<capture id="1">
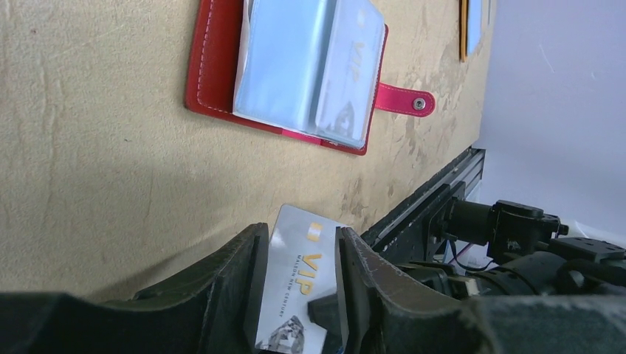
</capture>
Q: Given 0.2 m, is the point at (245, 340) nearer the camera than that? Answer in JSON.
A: {"result": true}
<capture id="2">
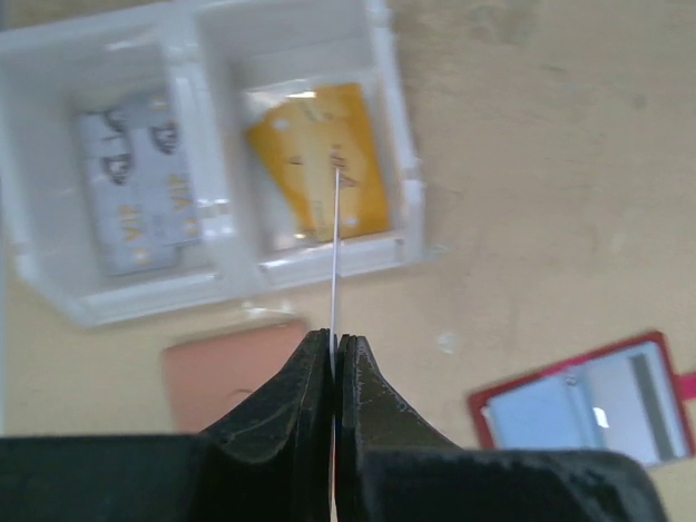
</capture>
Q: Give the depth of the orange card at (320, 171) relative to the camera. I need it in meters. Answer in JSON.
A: {"result_m": 0.349}
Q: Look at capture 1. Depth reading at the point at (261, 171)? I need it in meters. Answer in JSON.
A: {"result_m": 0.176}
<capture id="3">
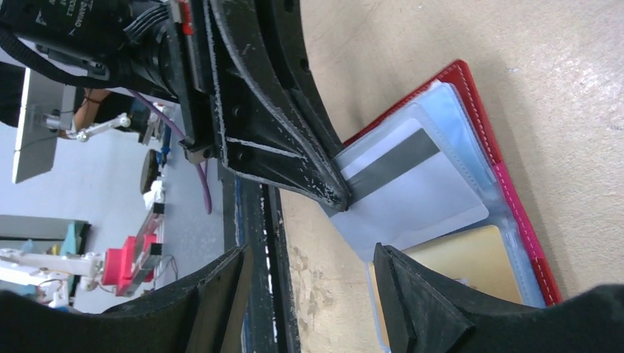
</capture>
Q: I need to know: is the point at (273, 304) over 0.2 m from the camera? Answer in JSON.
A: {"result": true}
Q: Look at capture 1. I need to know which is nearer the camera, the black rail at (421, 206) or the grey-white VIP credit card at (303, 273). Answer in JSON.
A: {"result": "grey-white VIP credit card"}
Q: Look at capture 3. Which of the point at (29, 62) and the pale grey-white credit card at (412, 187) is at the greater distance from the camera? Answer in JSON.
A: {"result": "point at (29, 62)"}
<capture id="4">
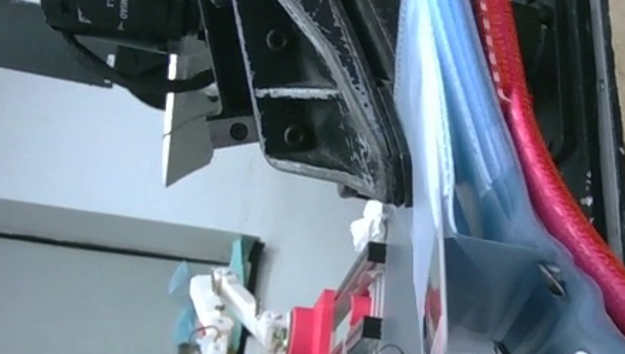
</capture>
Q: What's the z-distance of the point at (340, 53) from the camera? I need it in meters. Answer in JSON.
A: {"result_m": 0.159}
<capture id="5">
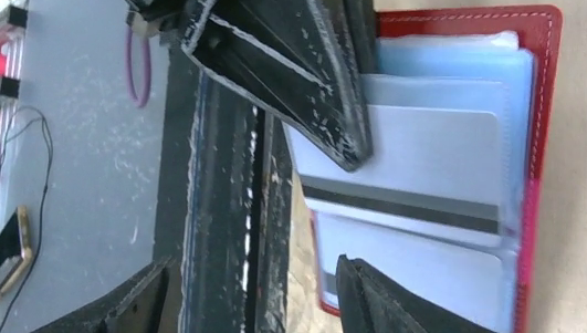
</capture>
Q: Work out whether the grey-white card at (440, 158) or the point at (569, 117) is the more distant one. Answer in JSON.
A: {"result": "point at (569, 117)"}
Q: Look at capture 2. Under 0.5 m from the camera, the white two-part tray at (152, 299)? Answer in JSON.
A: {"result": true}
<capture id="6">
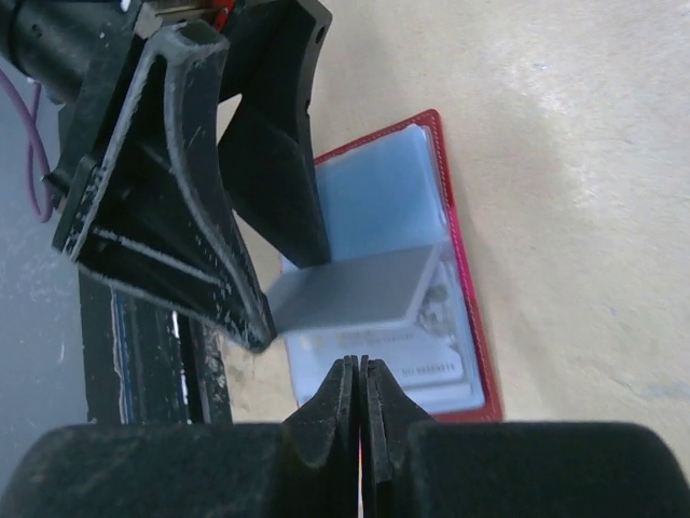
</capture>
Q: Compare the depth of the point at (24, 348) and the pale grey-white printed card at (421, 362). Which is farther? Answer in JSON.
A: {"result": "point at (24, 348)"}
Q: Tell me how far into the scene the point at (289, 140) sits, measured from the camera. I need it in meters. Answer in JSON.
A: {"result_m": 0.211}
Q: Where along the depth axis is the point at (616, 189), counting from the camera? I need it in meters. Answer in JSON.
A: {"result_m": 0.190}
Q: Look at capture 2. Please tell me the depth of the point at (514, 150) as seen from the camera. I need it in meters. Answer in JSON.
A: {"result_m": 0.357}
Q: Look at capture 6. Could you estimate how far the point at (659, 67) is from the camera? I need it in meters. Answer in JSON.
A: {"result_m": 0.188}
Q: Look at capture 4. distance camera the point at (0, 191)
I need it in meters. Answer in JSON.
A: {"result_m": 2.944}
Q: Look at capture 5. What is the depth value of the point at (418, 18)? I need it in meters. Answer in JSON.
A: {"result_m": 0.180}
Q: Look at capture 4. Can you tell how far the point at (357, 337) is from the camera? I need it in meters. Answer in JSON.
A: {"result_m": 0.842}
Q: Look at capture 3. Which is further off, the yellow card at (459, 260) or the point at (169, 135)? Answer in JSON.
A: {"result": "point at (169, 135)"}
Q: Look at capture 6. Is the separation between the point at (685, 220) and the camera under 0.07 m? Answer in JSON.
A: {"result": false}
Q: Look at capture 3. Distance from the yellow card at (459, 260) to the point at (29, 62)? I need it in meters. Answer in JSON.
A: {"result_m": 0.256}
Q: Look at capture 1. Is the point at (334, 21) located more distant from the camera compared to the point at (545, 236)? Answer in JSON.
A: {"result": false}
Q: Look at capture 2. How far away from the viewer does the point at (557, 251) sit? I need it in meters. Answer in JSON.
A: {"result_m": 0.360}
